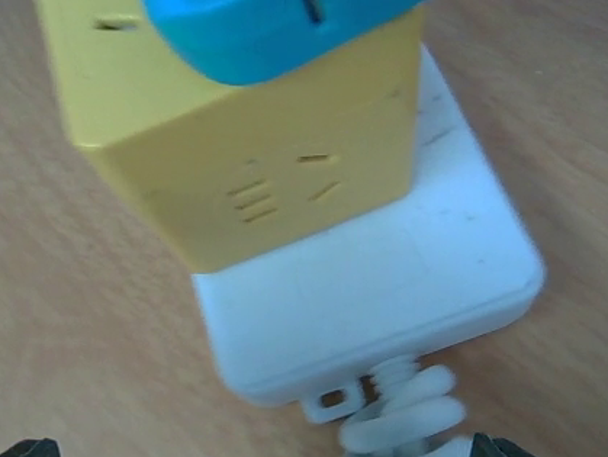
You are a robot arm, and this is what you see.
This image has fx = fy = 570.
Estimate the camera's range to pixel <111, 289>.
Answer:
Maybe 0.18 meters.
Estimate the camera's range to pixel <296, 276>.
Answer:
Maybe 0.14 meters.
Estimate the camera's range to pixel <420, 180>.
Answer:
Maybe 0.14 meters.
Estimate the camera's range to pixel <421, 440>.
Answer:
Maybe 0.13 meters.
